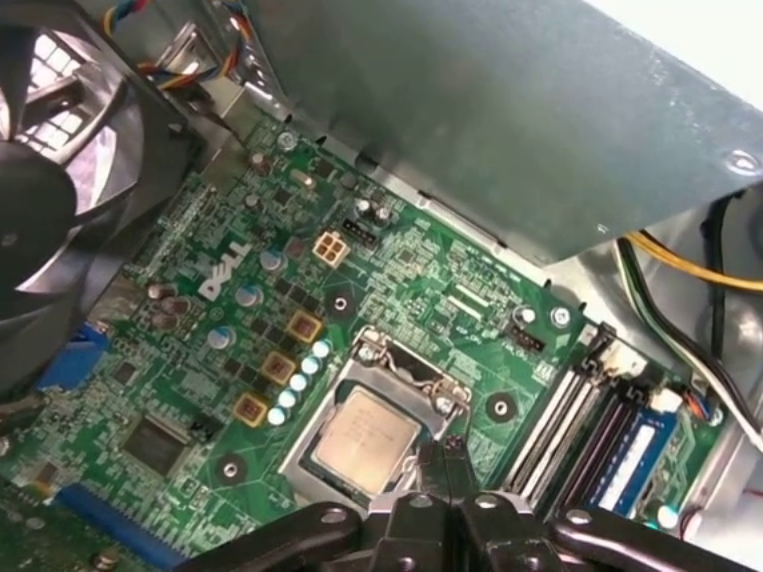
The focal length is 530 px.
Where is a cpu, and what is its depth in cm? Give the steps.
Pixel: (366, 436)
Edge pixels: (343, 477), (389, 404)
Apparent size = √((389 - 343)² + (477 - 404)²) = 86 px
Actual size ≈ 3.3 cm
Distance from the camera = focal length · actual size / apparent size = 530 · 3.3 / 86 = 20.3 cm
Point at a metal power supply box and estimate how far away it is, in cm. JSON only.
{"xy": [518, 92], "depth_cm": 11.5}
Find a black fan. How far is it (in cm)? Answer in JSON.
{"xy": [39, 186], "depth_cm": 11.5}
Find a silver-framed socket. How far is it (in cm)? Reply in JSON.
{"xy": [386, 362], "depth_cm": 20.9}
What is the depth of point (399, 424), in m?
0.204
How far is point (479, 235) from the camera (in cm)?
22.4
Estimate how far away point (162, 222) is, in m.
0.217
